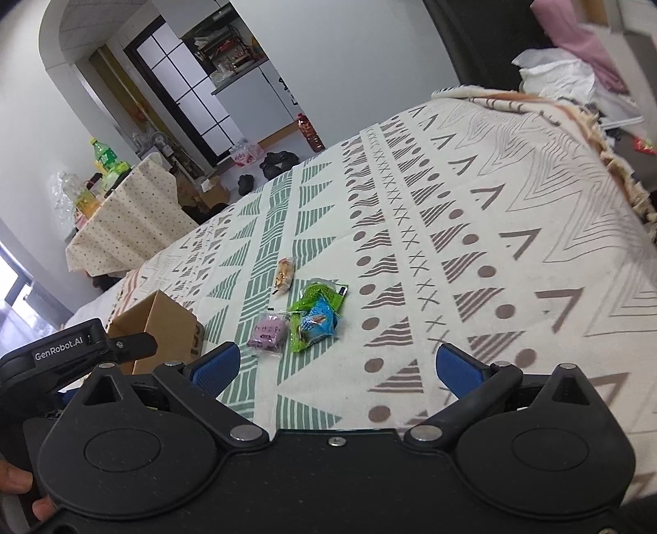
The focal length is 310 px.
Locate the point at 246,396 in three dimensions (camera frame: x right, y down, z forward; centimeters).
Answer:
(-9.5, 13.3, 29.3)

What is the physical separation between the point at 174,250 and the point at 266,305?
1.732ft

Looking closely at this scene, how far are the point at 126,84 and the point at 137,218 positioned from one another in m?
2.81

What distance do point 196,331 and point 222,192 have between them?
1.92m

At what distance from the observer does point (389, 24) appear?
107.9cm

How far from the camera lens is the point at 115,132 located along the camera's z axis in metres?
1.46

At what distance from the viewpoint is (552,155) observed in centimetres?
24.9

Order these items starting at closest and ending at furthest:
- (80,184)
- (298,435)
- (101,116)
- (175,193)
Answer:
1. (298,435)
2. (80,184)
3. (175,193)
4. (101,116)

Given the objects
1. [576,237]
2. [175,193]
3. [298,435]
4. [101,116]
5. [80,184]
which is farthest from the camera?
[101,116]

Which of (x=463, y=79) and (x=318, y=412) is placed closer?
(x=318, y=412)

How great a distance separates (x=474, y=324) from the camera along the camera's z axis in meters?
0.22

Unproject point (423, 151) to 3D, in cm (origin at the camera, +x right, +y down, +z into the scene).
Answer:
(13.2, -17.9, 42.8)

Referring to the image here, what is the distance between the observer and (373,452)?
52mm

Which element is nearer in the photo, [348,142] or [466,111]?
[466,111]

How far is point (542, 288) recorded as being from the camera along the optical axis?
0.21 m

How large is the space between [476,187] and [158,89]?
352.8 cm

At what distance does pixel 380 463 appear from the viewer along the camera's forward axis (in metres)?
0.05

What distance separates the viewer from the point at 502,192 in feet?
0.96

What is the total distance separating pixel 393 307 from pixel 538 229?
15.9 centimetres

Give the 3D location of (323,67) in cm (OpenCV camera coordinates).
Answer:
(-6.3, -98.0, 125.3)

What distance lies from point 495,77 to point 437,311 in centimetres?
48.8

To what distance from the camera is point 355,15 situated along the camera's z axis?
1051mm

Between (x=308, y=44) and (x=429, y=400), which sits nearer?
(x=429, y=400)
